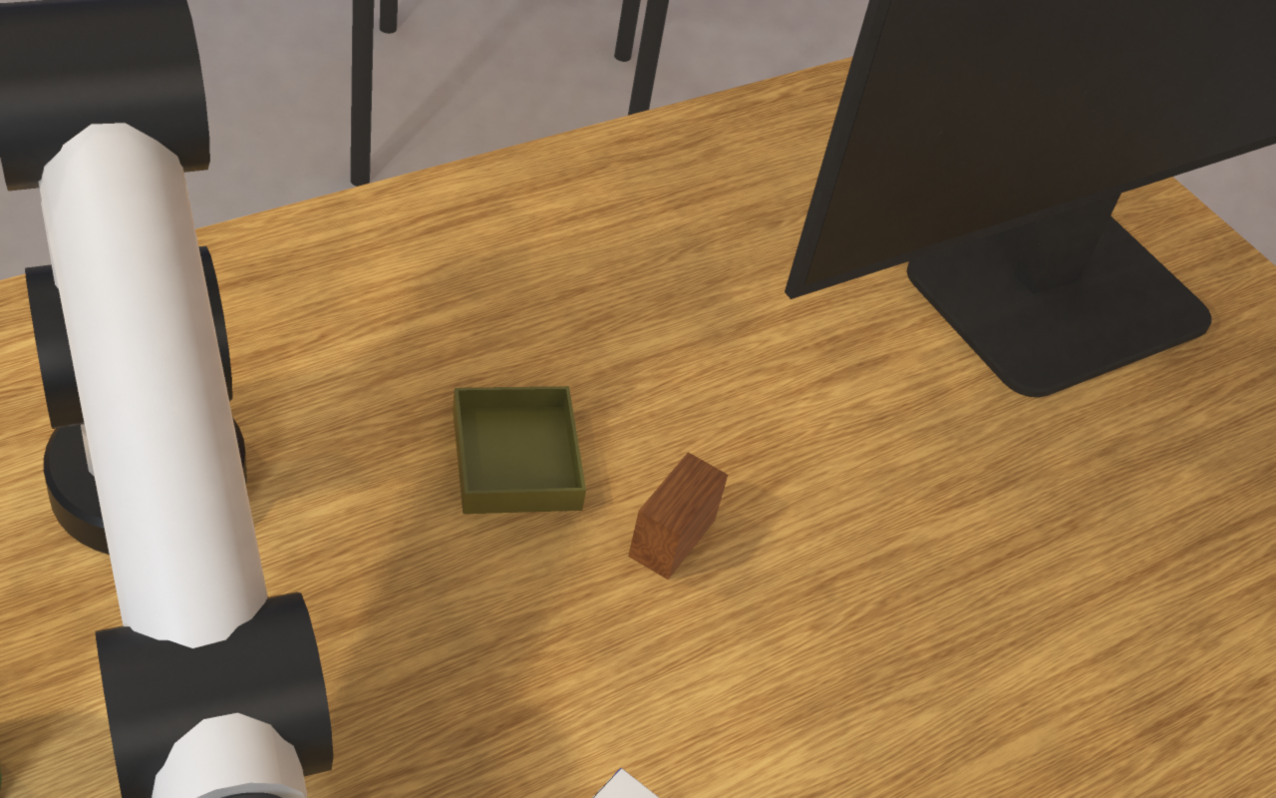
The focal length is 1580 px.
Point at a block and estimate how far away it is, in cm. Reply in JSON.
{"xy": [677, 515], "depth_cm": 103.2}
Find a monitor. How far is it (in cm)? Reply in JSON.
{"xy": [1029, 148], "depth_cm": 111.5}
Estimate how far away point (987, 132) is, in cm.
107.3
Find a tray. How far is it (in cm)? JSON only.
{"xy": [517, 450], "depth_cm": 111.2}
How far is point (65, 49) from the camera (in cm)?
79.8
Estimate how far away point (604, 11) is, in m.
2.65
